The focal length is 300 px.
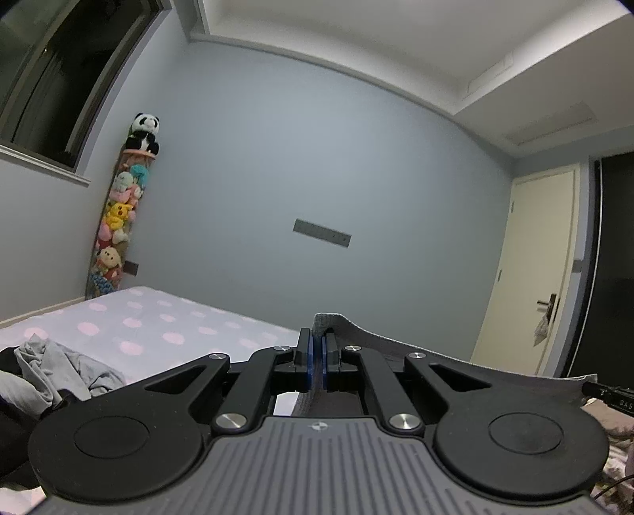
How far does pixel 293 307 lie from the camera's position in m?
2.013

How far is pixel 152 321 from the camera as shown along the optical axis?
0.696m

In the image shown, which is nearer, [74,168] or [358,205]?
[74,168]

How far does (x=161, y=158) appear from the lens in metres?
1.933

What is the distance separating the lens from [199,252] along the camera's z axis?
1.954 metres

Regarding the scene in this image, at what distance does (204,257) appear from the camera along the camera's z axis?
1957 mm

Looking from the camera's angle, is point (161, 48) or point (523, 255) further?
point (523, 255)

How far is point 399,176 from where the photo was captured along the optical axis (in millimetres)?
2129

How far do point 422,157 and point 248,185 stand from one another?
1.372 meters

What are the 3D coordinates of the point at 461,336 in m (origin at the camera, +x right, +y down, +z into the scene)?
(1.179, 0.578, 2.153)

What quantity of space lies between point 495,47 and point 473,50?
0.679 feet

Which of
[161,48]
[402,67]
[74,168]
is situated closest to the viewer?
[74,168]

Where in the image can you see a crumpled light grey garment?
[52,369]

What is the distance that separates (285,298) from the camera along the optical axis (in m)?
2.009

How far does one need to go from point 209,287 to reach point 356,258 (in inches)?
41.44

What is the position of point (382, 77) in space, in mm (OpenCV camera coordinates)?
(536, -1538, 2008)

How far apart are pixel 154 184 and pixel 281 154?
1.000m

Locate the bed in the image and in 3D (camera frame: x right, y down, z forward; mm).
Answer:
[159, 325], at (-418, 158, 691)

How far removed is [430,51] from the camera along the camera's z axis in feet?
5.990
